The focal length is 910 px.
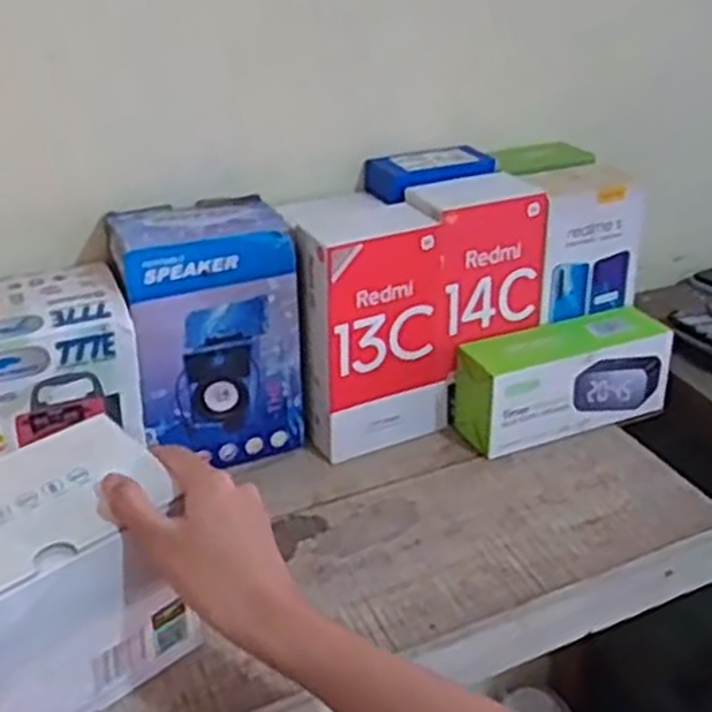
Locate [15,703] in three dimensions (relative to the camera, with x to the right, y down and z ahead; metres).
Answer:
(-0.165, 0.166, 0.469)

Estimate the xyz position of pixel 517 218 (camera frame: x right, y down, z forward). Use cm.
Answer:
(11.9, -10.2, 66.1)

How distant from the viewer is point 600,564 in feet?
1.941

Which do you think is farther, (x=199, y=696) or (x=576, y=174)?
(x=576, y=174)

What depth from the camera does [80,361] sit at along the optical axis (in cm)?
58.2

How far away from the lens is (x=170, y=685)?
1.690ft

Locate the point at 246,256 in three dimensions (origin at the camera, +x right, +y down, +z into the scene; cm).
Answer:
(-7.3, -6.8, 60.8)

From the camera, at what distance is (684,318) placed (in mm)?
791

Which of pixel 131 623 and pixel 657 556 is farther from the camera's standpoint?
pixel 657 556

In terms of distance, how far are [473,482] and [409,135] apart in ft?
0.908

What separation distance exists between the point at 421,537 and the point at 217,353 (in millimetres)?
185

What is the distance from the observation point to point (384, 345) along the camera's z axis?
0.659 metres

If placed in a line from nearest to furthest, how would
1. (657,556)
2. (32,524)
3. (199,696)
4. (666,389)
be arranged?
(32,524) → (199,696) → (657,556) → (666,389)

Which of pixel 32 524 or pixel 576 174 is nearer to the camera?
pixel 32 524

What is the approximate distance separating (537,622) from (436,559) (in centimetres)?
7.3

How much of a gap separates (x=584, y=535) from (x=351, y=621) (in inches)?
6.66

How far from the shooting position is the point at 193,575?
43.7 cm

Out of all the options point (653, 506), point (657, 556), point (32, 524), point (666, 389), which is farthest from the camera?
point (666, 389)

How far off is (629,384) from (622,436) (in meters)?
0.040

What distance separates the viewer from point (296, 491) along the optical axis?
65.3cm

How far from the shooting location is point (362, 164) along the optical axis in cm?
70.5

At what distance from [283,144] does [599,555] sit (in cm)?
36.0

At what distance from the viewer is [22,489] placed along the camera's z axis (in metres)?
0.477
